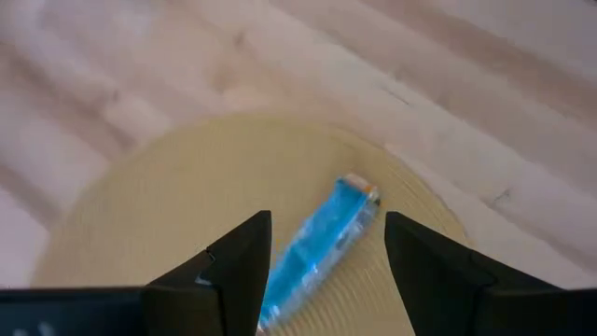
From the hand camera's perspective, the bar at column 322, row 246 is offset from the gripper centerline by 6.2 centimeters down.
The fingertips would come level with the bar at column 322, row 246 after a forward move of 7.7 centimeters.
